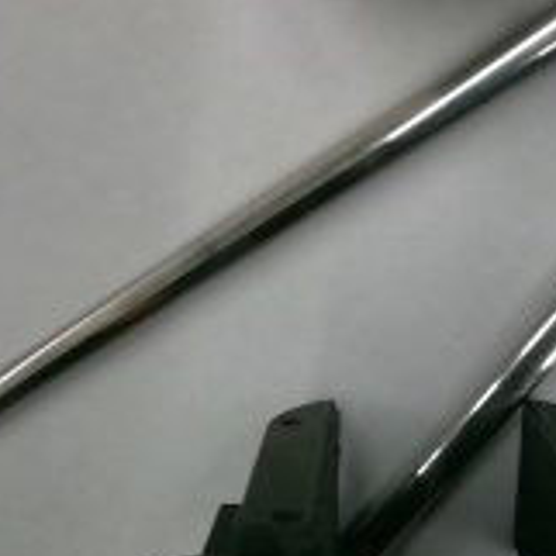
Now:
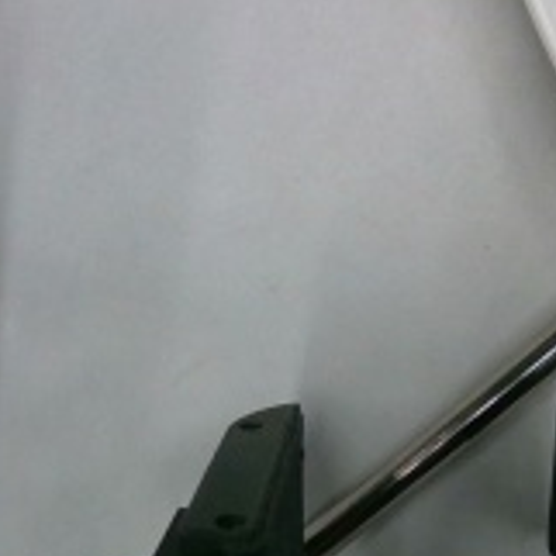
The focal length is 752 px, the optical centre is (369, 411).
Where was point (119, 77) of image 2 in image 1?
out of view
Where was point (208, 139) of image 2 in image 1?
out of view
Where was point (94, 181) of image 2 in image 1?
out of view
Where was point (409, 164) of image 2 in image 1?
out of view
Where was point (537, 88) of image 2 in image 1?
out of view
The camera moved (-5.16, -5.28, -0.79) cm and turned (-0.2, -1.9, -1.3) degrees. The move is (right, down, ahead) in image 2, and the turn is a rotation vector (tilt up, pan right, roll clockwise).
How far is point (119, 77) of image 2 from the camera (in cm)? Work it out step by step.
Same point in image 1: out of view, so can't triangulate
Depth ~ 10.8 cm
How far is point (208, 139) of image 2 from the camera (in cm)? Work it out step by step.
Same point in image 1: out of view, so can't triangulate
Depth ~ 10.8 cm
